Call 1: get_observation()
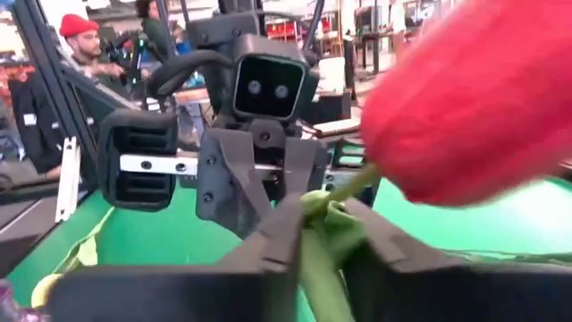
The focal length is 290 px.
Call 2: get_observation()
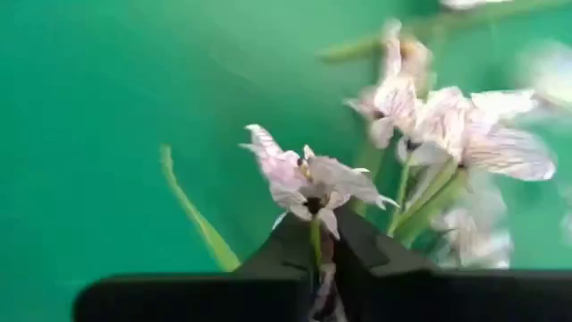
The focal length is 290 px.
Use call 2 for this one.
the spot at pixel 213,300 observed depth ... 36mm
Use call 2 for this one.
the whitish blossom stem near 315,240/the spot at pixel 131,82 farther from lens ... the spot at pixel 131,82
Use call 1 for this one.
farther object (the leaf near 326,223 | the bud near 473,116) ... the leaf
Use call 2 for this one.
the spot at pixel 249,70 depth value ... 138mm
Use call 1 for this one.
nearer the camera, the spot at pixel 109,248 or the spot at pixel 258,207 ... the spot at pixel 258,207
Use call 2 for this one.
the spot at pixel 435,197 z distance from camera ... 131mm
